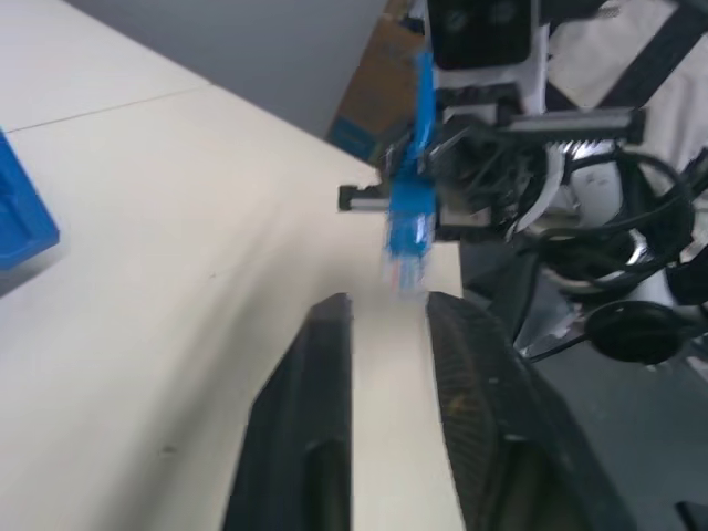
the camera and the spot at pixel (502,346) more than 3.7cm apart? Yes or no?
Yes.
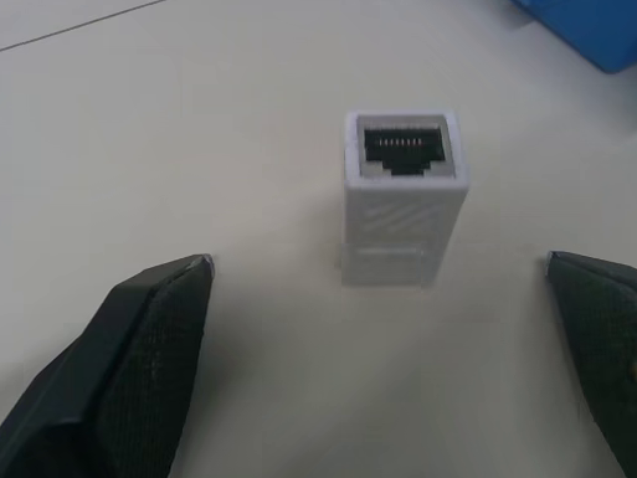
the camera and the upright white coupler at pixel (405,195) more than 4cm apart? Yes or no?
Yes.
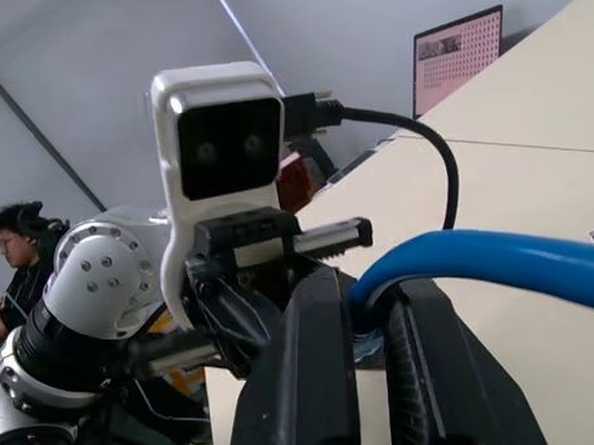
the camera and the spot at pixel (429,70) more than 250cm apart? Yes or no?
No.
